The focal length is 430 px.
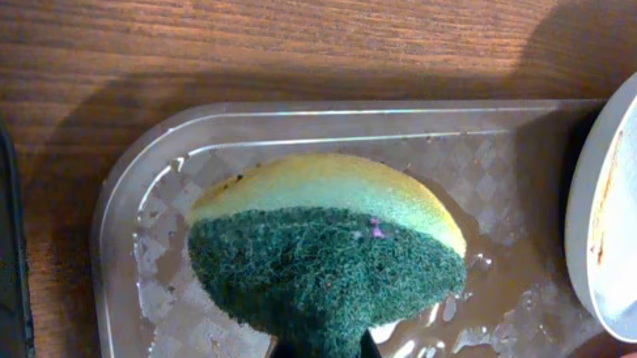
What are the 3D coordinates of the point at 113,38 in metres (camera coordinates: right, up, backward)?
(-0.071, 0.049, -0.149)

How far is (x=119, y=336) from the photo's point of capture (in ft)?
0.505

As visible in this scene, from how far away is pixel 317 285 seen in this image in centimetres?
7.7

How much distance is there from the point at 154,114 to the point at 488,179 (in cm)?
17.1

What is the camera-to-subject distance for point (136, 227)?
0.509 feet

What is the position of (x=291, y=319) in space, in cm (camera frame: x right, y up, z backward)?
(-0.5, -2.5, -7.7)

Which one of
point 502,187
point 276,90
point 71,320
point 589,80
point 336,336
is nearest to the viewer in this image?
point 336,336

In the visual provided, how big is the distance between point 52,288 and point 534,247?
0.243m

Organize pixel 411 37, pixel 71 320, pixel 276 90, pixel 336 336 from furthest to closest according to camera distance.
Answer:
pixel 411 37
pixel 276 90
pixel 71 320
pixel 336 336

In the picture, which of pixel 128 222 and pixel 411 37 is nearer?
pixel 128 222

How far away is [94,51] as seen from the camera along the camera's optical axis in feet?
0.481

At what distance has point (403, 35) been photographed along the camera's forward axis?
20.0 cm

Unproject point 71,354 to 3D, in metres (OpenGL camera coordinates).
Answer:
(-0.086, -0.062, -0.149)

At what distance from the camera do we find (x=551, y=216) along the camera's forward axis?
0.255 meters

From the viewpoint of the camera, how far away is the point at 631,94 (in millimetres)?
222

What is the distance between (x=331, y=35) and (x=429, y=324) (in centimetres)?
15.1

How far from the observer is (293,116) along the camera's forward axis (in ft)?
0.583

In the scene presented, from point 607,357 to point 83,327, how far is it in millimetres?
330

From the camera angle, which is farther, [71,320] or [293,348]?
[71,320]

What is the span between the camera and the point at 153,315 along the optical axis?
160 mm

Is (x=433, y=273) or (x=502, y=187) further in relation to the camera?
(x=502, y=187)
